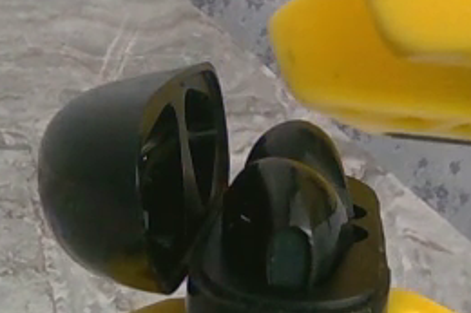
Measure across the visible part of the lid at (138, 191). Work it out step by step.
Actual size ≈ 2.2 cm
Edge pixels: (119, 81), (157, 291)
Apparent size = sqrt((157 - 119)^2 + (291 - 81)^2) = 213 px
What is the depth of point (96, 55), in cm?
58.9
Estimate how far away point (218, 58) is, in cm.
68.9
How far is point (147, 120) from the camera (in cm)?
7.1
